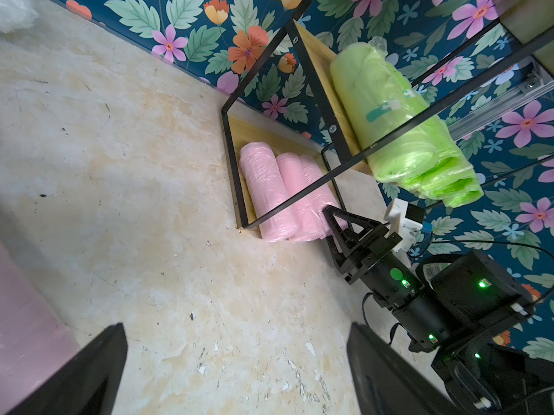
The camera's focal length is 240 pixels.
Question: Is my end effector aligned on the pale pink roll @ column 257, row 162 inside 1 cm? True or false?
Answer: False.

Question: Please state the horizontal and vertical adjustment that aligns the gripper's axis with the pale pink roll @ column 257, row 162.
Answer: 22 mm right; 25 mm down.

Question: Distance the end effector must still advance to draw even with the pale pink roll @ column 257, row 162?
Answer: Approximately 273 mm.

